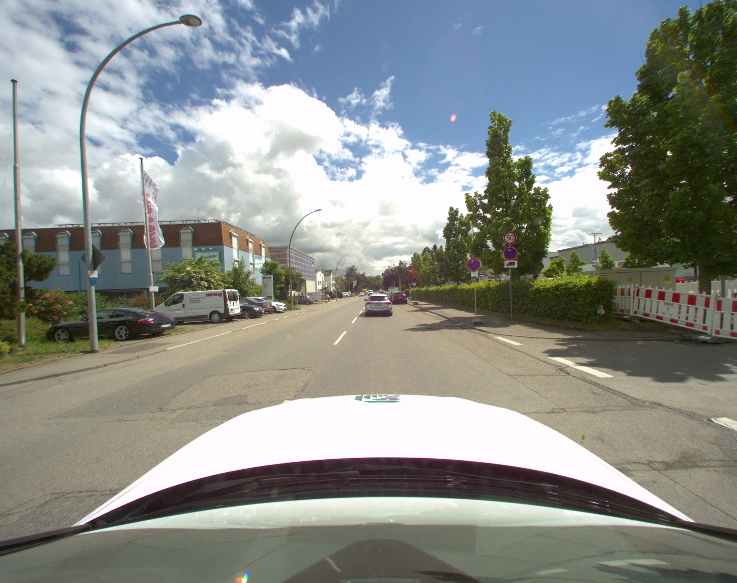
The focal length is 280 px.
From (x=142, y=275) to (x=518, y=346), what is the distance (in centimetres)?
4169

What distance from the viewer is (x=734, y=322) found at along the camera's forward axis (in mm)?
7608

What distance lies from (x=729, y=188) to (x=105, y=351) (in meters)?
18.5

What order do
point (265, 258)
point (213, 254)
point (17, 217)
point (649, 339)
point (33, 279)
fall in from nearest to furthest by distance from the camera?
point (649, 339), point (17, 217), point (33, 279), point (213, 254), point (265, 258)

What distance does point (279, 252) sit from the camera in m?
63.7

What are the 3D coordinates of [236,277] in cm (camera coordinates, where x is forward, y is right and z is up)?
(2700, -1341, 121)

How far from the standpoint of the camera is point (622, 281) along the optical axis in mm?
10837

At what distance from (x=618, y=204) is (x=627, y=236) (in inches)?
46.8

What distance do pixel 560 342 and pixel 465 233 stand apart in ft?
57.2

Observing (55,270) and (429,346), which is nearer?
(429,346)

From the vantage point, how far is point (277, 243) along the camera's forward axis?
194 feet

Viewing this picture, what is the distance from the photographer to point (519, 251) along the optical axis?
13851mm

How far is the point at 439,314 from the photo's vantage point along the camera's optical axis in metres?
17.3

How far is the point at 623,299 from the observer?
9260 millimetres

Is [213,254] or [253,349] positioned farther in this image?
[213,254]

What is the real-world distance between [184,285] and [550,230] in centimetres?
2644

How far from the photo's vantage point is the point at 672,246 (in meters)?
7.86

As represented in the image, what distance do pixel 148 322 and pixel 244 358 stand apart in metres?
6.69

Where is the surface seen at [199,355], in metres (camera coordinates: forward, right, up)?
(7.63, -4.83, -1.79)

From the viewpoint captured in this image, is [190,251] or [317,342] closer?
[317,342]

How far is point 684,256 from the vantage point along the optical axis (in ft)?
25.4

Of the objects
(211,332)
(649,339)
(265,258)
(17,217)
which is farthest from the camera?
(265,258)

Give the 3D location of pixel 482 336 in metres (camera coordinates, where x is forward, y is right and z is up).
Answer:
(9.35, 3.69, -1.55)
